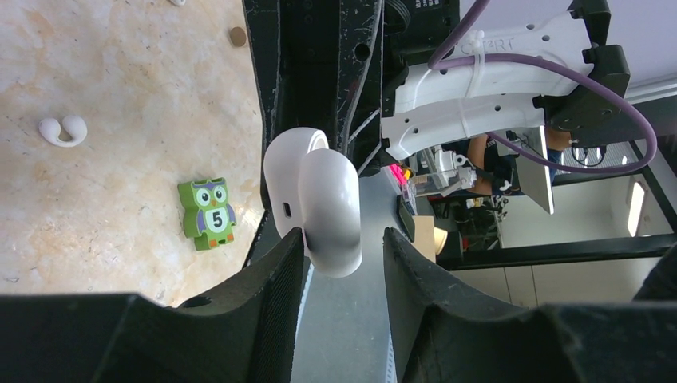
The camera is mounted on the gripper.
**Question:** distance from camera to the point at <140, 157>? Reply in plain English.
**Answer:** 0.308 m.

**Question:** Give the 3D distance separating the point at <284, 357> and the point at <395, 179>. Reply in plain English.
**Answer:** About 0.930 m, straight-line.

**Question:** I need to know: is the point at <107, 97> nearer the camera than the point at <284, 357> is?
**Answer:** No.

